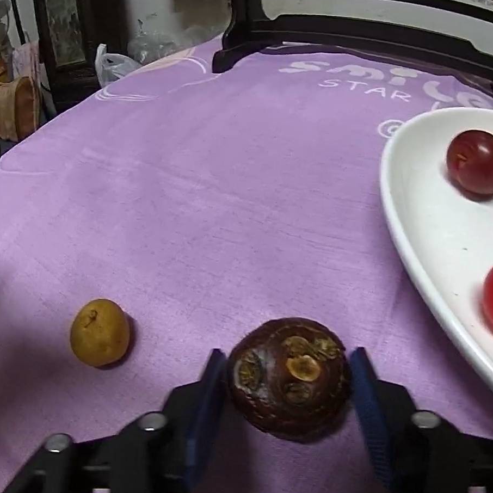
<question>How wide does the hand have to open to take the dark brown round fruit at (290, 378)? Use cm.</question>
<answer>3.9 cm.</answer>
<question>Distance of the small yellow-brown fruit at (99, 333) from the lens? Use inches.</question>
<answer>4.5 in.</answer>
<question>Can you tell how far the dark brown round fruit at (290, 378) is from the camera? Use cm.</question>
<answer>10.0 cm.</answer>
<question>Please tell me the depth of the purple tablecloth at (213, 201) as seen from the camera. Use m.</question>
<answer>0.185 m.</answer>
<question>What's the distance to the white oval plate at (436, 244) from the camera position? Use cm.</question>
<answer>14.9 cm.</answer>
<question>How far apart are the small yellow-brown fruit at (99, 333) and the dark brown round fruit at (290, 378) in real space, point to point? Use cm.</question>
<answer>7.6 cm.</answer>
